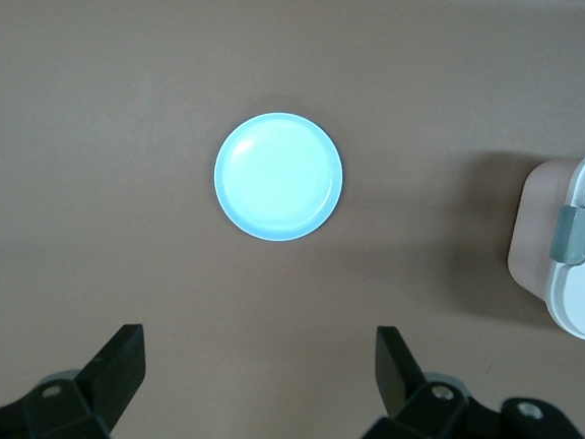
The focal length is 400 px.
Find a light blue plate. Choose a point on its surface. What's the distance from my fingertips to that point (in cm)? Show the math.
Where the fingertips would meet: pixel (259, 348), depth ≈ 16.4 cm
Light blue plate: pixel (277, 175), depth ≈ 58.4 cm
Forward = object depth - fingertip depth = 58.4 - 16.4 = 42.0 cm
Right of the fingertips ≈ 0.0 cm
Down from the fingertips ≈ -9.8 cm
Distance = √(forward² + right² + down²) = √(42.0² + 0.0² + (-9.8)²) = 43.1 cm
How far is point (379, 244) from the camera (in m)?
0.598
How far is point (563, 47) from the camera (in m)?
0.570
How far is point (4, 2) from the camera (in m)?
0.565
